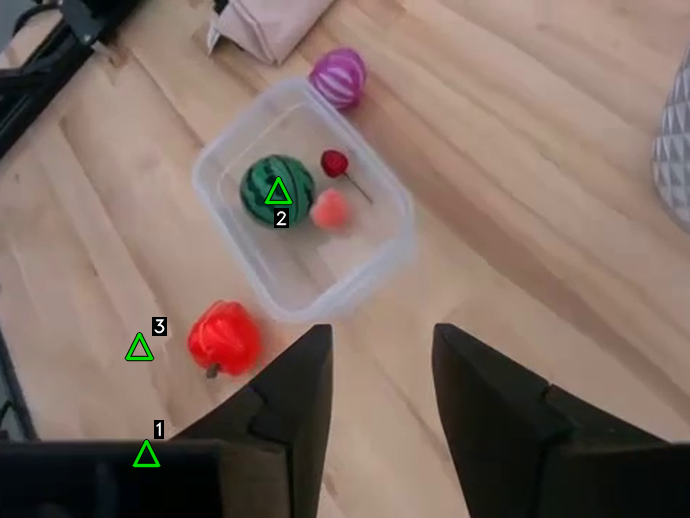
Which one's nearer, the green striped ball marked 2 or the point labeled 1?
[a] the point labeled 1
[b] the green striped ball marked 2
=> a
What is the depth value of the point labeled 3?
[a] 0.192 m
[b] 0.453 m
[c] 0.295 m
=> b
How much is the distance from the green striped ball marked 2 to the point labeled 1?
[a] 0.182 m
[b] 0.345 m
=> b
